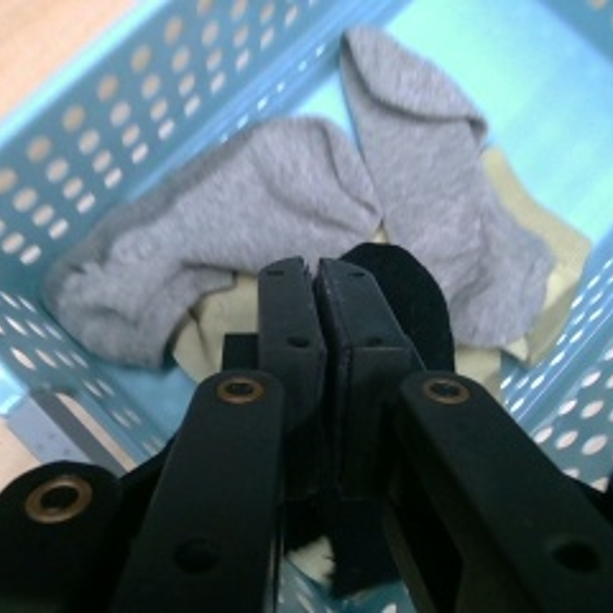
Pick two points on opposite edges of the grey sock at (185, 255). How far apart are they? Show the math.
Actual size ≈ 14.4 cm
Endpoints: (66, 328), (357, 152)
Apparent size = √((357 - 66)² + (328 - 152)²) = 340 px
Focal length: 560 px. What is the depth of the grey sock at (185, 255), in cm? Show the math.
Depth = focal length · actual size / apparent size = 560 · 14.4 / 340 = 23.7 cm
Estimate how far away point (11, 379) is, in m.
0.15
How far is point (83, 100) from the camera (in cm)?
17.9
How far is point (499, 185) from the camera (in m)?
0.24
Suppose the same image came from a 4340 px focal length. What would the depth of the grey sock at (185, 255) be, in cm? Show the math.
Depth = focal length · actual size / apparent size = 4340 · 14.4 / 340 = 183.8 cm
